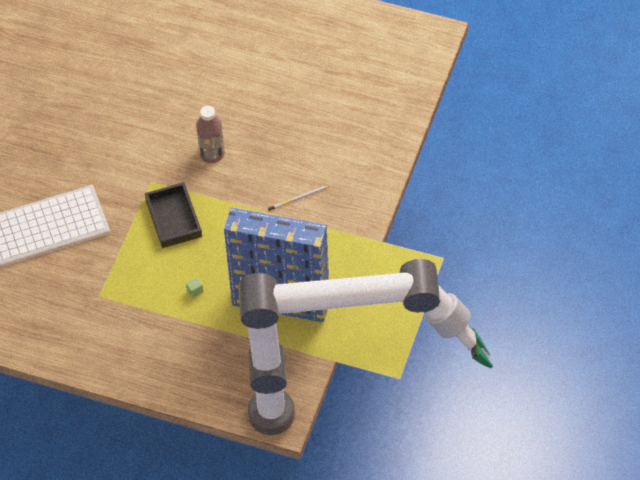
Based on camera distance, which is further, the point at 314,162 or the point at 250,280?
the point at 314,162

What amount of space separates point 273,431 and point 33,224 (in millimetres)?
733

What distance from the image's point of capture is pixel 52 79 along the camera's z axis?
202.01 inches

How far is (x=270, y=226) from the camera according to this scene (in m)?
4.54

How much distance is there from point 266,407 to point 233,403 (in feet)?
0.40

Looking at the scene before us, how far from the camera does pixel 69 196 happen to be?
4930 mm

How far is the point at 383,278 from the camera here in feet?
14.24

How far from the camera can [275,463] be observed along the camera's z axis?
17.411ft

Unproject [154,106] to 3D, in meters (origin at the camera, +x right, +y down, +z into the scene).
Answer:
(-0.369, -0.298, 5.081)

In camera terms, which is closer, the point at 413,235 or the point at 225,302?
the point at 225,302

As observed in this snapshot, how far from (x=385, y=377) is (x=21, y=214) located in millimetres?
1029

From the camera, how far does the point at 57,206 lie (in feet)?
16.13

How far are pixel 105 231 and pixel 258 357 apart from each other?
643 millimetres

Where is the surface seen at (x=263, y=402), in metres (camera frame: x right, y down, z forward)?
(-0.113, 0.324, 4.539)

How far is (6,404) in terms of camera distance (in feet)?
17.76

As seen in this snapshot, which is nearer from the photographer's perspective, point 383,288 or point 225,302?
point 383,288

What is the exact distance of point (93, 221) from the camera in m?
4.89

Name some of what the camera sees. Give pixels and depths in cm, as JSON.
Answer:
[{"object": "bottle", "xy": [210, 136], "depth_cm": 490.9}]
